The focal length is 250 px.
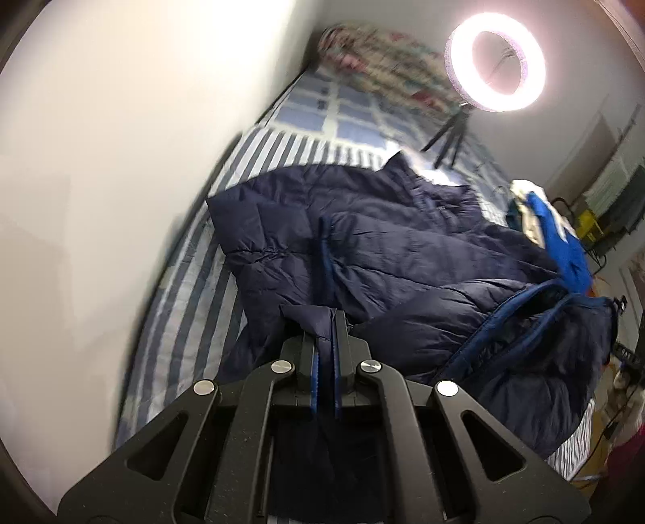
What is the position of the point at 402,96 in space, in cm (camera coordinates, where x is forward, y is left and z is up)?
(81.2, -31.8, 64.1)

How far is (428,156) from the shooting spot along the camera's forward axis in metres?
0.60

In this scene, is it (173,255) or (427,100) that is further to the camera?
(427,100)

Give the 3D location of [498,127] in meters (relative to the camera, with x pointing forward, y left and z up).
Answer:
(1.178, -1.177, 0.853)

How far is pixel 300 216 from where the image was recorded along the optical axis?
0.26 meters

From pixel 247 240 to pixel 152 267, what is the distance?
95mm

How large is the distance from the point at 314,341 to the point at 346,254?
16.1cm

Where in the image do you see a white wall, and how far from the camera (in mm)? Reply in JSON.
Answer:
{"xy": [121, 161], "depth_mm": 103}

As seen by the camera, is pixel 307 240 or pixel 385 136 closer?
pixel 307 240

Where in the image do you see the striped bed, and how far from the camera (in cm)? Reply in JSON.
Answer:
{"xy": [194, 282], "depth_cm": 21.2}

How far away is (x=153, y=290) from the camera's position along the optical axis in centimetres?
19.3

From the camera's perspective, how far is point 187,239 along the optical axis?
0.24 meters

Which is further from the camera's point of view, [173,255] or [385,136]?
[385,136]

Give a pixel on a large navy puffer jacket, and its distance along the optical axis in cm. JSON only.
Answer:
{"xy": [395, 250], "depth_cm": 27.6}

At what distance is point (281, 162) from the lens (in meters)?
0.36

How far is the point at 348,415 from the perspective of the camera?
0.06 meters

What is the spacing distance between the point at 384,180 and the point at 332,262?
0.18 meters

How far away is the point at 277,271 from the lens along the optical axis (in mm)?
216

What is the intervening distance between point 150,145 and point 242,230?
120 mm

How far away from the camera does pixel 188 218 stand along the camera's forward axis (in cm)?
25.5
